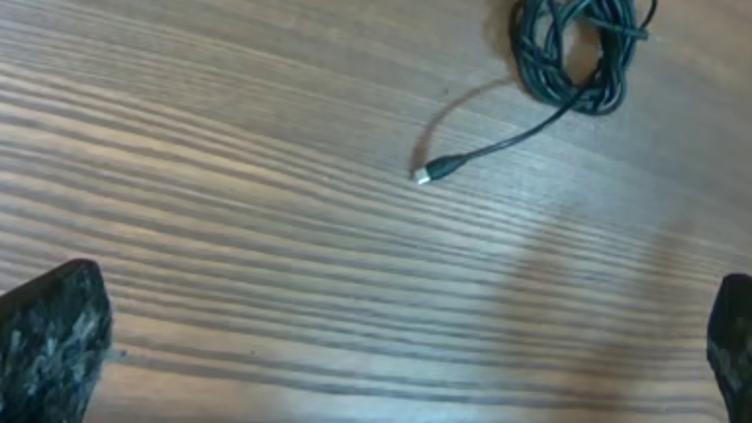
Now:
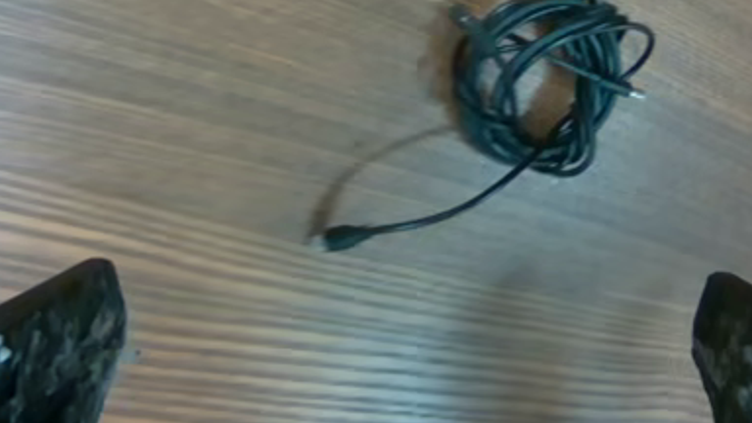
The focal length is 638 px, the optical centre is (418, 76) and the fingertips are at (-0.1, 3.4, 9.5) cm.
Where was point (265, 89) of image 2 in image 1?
[375, 44]
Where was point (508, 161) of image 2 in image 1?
[556, 103]
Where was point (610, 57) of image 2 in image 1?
[627, 12]
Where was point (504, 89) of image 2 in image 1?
[554, 35]
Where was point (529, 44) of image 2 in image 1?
[567, 2]
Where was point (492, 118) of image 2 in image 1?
[546, 61]
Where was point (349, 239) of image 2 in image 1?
[448, 166]
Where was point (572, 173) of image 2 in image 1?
[606, 112]
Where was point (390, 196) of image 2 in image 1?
[471, 136]
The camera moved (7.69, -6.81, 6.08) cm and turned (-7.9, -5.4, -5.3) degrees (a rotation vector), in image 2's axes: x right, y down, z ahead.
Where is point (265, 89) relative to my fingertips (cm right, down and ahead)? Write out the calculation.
Same point in image 1: (375, 44)
Lens distortion: small
Without the rotation = (375, 44) rotated by (7.9, 5.4, 5.3) degrees = (442, -46)
Disparity in x = 442 - 265 = 177 px
Pixels from centre = 442 - 418 = 24 px
Depth = (focal length * move right - pixels from centre * move ahead) / disparity = (638 * 7.69 - 24 * 6.08) / 177 = (4906.22 - 145.92) / 177 = 4760.3 / 177 = 26.9 cm
Right of the camera = (x - centre x) * depth / focal length = (265 - 418) * 26.9 / 638 = -6.5 cm
Down from the camera = (y - centre y) * depth / focal length = (89 - 76) * 26.9 / 638 = 0.5 cm
Offset = (right, down, depth) - fingertips = (-6.5, 0.5, 26.9) - (-0.1, 3.4, 9.5) = (-6.4, -2.9, 17.4) cm
If I closed now, would that point be between the fingertips? no
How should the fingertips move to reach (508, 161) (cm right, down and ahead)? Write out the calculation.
Same point in image 1: (556, 103)
Lens distortion: small
Without the rotation = (556, 103) rotated by (7.9, 5.4, 5.3) degrees = (622, 30)
Disparity in y = 30 - 161 = -131 px
Pixels from centre = 30 - 76 = -46 px
Depth = (focal length * move down - pixels from centre * move ahead) / disparity = (638 * (-6.81) - (-46) * 6.08) / (-131) = (-4344.78 - (-279.68)) / (-131) = -4065.1 / (-131) = 31.0 cm
Right of the camera = (x - centre x) * depth / focal length = (508 - 418) * 31.0 / 638 = 4.4 cm
Down from the camera = (y - centre y) * depth / focal length = (161 - 76) * 31.0 / 638 = 4.1 cm
Offset = (right, down, depth) - fingertips = (4.4, 4.1, 31.0) - (-0.1, 3.4, 9.5) = (4.5, 0.7, 21.5) cm
If I closed now, would that point be between the fingertips? no
